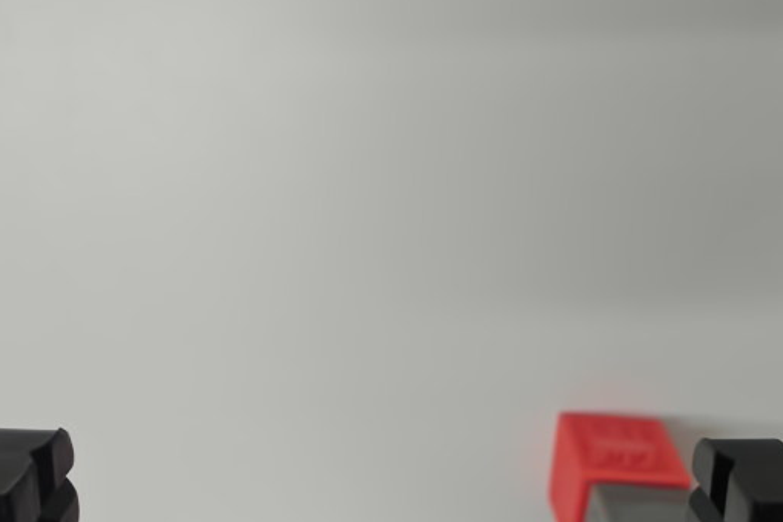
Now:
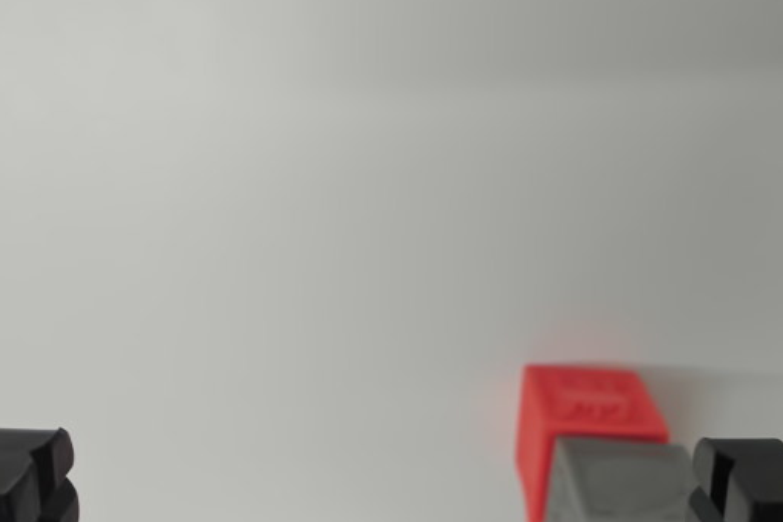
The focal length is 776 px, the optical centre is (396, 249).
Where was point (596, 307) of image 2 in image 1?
[625, 363]
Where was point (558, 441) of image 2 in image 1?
[593, 487]
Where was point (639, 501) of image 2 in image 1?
out of view
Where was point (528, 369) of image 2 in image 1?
[563, 416]
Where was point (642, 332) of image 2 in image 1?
[666, 385]
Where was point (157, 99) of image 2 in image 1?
[240, 179]
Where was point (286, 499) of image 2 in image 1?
out of view
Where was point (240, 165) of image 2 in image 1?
[310, 236]
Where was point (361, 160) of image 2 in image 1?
[418, 233]
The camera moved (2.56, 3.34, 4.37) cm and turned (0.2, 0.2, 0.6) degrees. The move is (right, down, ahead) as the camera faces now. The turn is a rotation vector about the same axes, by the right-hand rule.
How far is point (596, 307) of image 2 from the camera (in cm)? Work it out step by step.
Match in image 1: (625, 363)
Lens distortion: small
With the camera's turn undone = (625, 363) rotated by (-0.2, -0.2, -0.6) degrees = (623, 363)
Disparity in y = 363 − 307 = 56 px
Pixels from centre = 363 − 249 = 114 px
Depth = (focal length × move down − pixels from centre × move ahead) / disparity = (776 × 3.34 − 114 × 4.37) / 56 = (2591.84 − 498.18) / 56 = 2093.66 / 56 = 37.4 cm
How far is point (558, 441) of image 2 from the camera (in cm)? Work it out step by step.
Match in image 1: (593, 487)
Lens distortion: small
With the camera's turn undone = (593, 487) rotated by (-0.2, -0.2, -0.6) degrees = (593, 488)
Disparity in y = 488 − 441 = 47 px
Pixels from centre = 488 − 249 = 239 px
Depth = (focal length × move down − pixels from centre × move ahead) / disparity = (776 × 3.34 − 239 × 4.37) / 47 = (2591.84 − 1044.43) / 47 = 1547.41 / 47 = 32.9 cm
